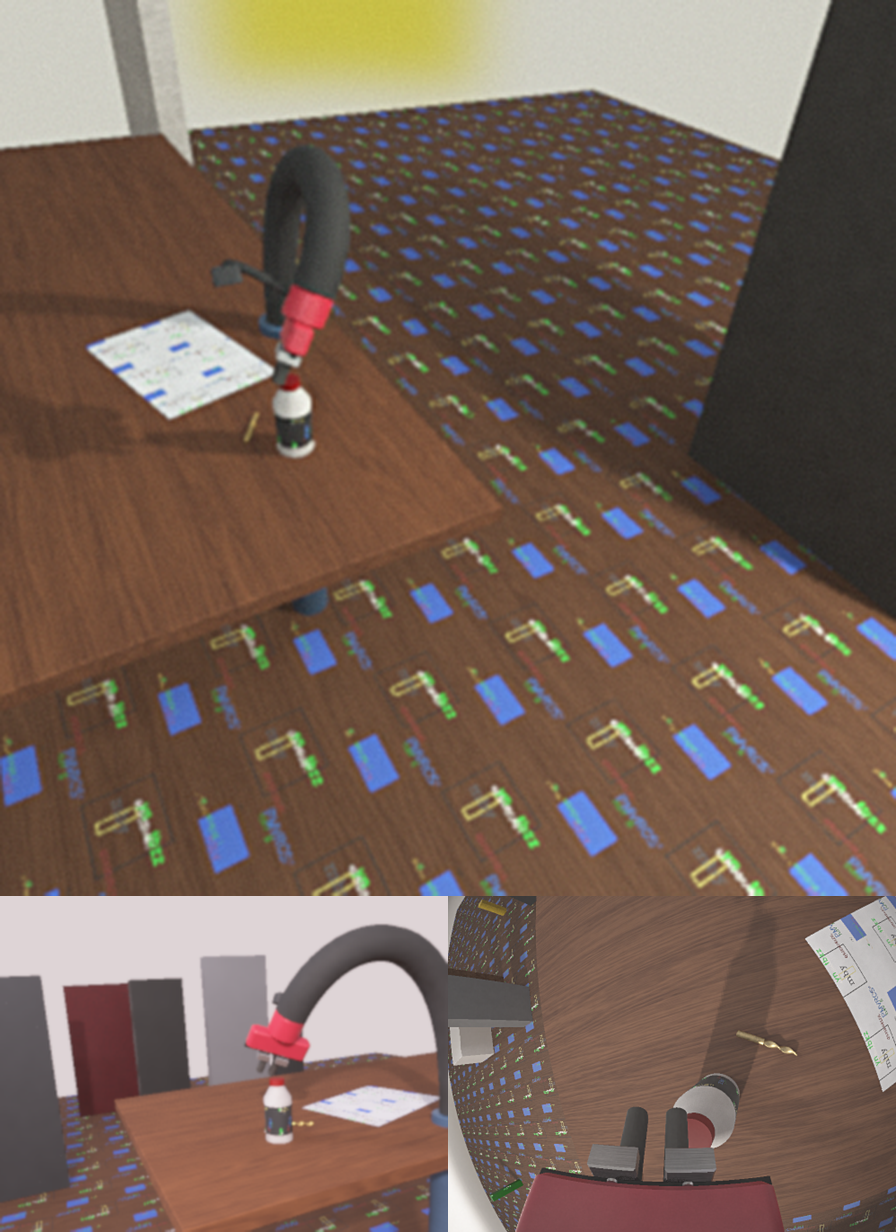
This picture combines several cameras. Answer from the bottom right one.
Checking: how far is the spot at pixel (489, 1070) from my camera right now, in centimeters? 184.8 cm
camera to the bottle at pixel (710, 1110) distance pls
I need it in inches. 6.4 in
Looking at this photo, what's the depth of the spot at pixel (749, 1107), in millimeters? 252 mm
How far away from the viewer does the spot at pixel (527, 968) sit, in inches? 58.4 in
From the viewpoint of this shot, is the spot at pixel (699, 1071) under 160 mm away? Nope
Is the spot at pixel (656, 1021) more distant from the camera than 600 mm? Nope
